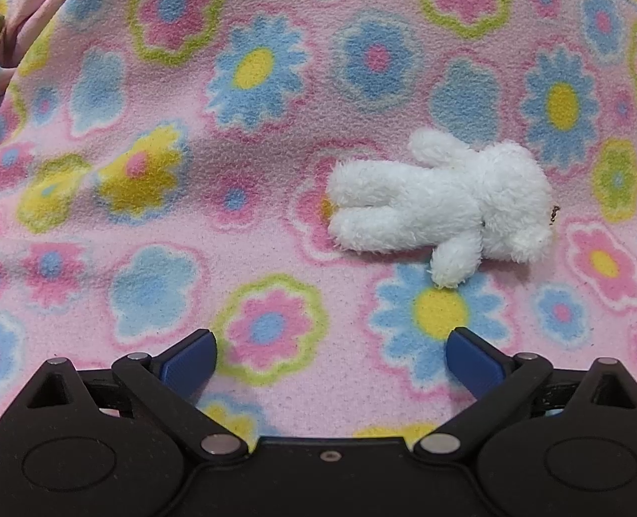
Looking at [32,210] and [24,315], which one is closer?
[24,315]

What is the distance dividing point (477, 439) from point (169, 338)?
0.129 metres

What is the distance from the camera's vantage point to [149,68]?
194mm

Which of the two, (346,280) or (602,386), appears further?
(346,280)

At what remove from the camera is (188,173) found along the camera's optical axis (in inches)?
7.49

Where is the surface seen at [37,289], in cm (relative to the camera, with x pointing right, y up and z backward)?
(-15.0, -1.7, -15.5)

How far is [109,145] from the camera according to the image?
19.8cm

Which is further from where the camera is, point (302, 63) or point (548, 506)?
point (302, 63)

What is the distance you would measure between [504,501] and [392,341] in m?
0.108

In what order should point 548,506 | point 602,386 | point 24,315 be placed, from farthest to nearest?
point 24,315 → point 602,386 → point 548,506

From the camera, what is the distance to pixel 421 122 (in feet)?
0.626

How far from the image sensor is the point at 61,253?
16.6 centimetres

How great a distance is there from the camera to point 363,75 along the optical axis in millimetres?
183

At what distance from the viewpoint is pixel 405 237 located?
169 millimetres

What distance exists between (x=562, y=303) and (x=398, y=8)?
181 mm

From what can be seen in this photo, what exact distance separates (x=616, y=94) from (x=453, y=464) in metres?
0.257

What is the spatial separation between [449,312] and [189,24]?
0.712 feet

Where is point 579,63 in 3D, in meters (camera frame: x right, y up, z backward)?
(0.165, 0.124, -0.168)

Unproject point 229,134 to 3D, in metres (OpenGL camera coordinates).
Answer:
(-0.048, 0.066, -0.186)

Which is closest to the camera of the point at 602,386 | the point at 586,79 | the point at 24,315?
the point at 602,386

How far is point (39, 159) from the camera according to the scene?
0.617ft

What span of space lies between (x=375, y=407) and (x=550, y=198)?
0.410 ft

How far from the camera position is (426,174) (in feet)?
0.530
